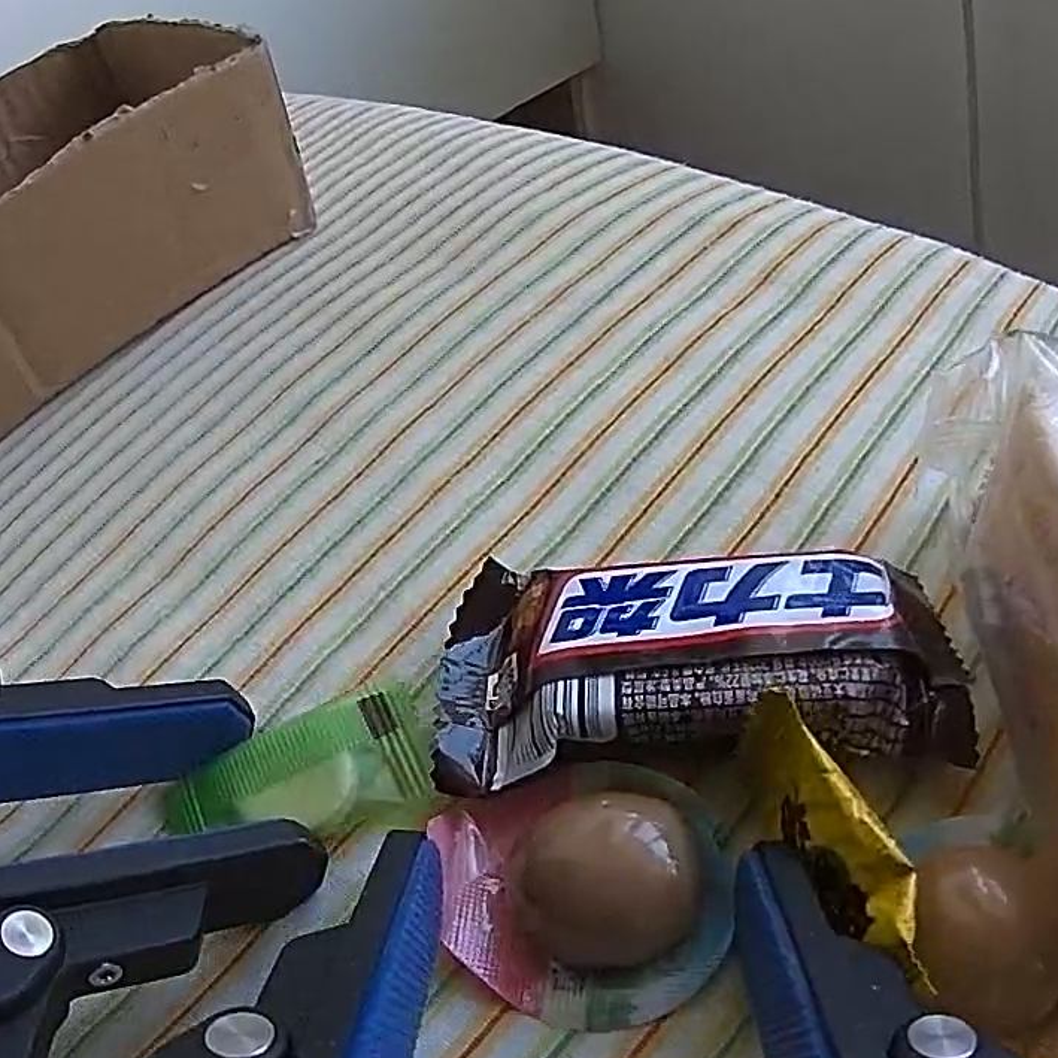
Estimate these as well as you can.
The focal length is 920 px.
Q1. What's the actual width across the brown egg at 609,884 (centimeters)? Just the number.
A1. 2.6

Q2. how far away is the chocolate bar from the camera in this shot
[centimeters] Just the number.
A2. 13.4

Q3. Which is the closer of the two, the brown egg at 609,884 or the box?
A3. brown egg

